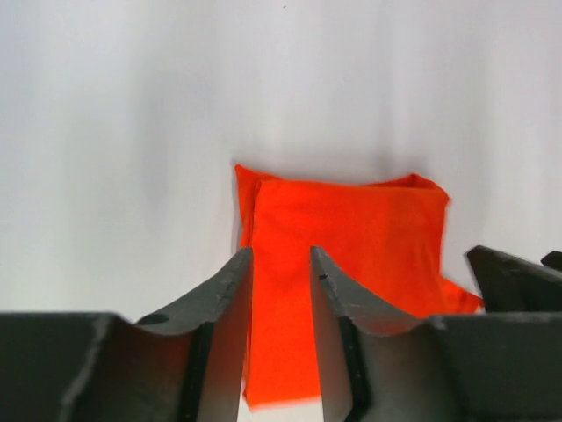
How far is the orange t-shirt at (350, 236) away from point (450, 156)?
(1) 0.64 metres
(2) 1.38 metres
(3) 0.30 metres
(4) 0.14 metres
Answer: 4
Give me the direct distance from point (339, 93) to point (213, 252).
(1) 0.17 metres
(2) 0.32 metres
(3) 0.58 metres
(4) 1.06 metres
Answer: 1
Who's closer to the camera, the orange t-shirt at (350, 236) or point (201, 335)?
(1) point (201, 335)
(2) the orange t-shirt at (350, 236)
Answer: 1
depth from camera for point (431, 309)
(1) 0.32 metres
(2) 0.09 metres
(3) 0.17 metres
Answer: 1
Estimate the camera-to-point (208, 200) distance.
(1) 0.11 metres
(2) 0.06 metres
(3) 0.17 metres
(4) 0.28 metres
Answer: 4
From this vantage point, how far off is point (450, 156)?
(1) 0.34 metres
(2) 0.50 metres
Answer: 1
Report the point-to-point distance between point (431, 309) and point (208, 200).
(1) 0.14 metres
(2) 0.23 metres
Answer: 2
